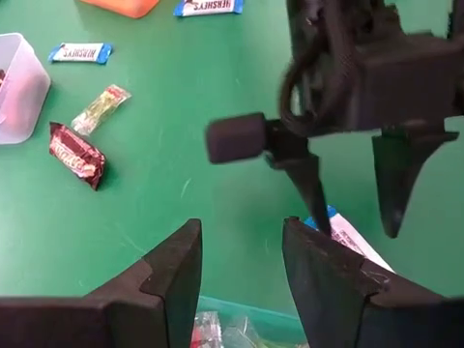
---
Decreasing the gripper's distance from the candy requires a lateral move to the left.
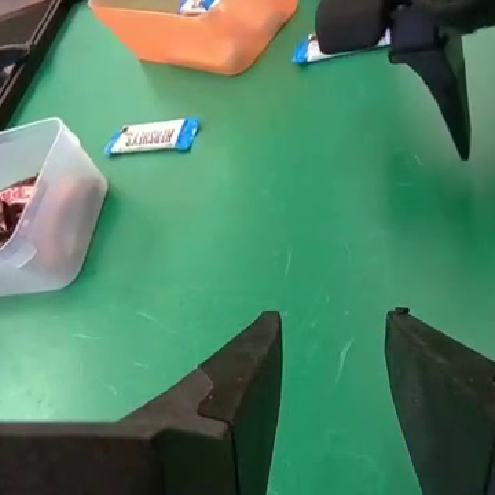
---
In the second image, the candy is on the left.
